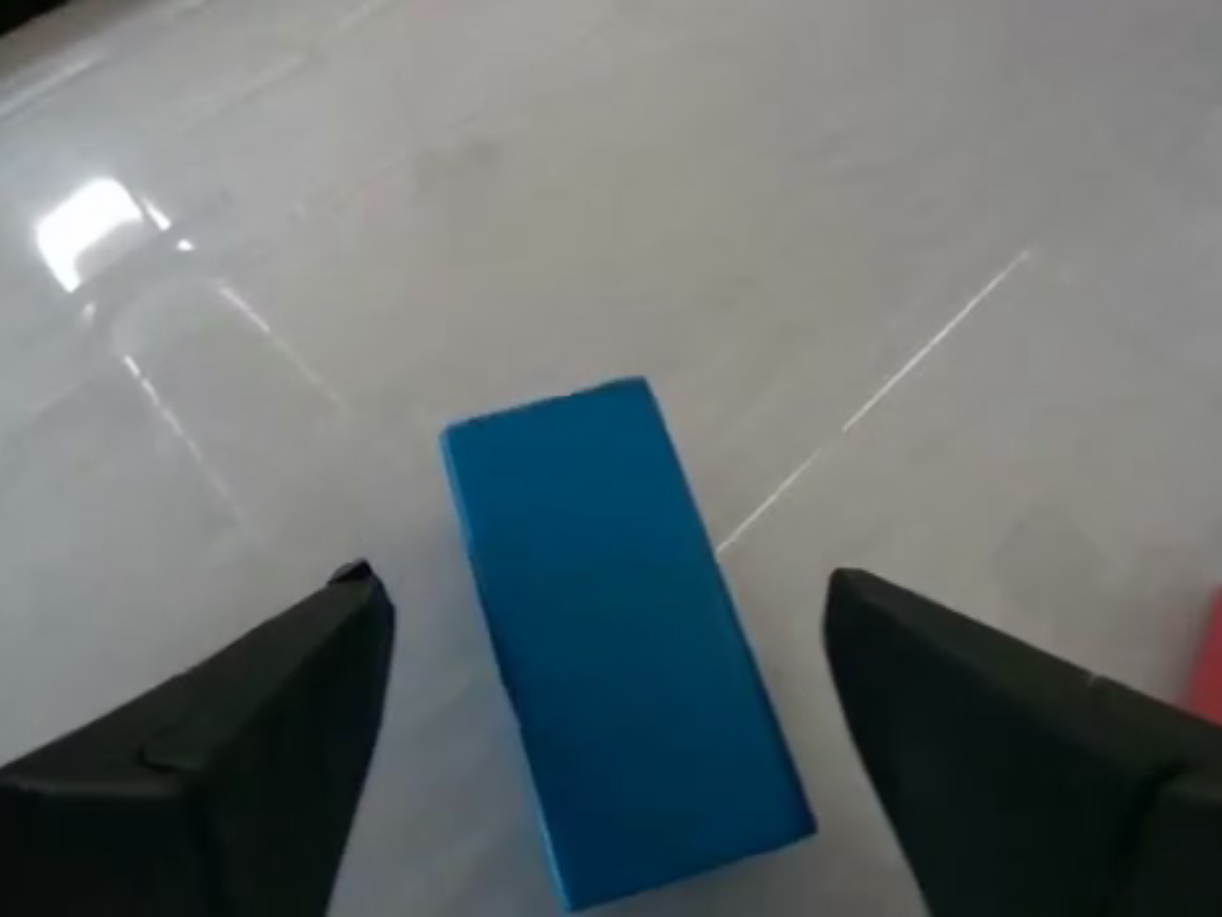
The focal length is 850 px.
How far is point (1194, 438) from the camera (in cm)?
13.2
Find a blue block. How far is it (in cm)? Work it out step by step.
Location: (670, 798)
Opposite edges: (502, 673), (727, 599)
Size in pixels = sqrt((727 - 502)^2 + (673 - 599)^2) = 237 px
Physical size ≈ 2.7 cm
Distance = focal length * physical size / size in pixels = 850 * 2.7 / 237 = 9.7 cm
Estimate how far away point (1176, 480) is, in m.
0.130
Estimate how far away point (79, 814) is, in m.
0.045
